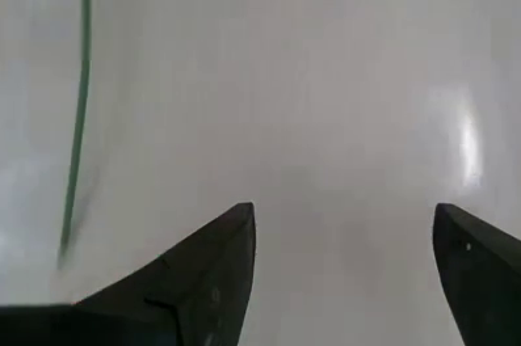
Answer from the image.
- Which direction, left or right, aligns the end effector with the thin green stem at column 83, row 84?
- Left
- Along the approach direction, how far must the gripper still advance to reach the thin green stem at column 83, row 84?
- 5.9 in
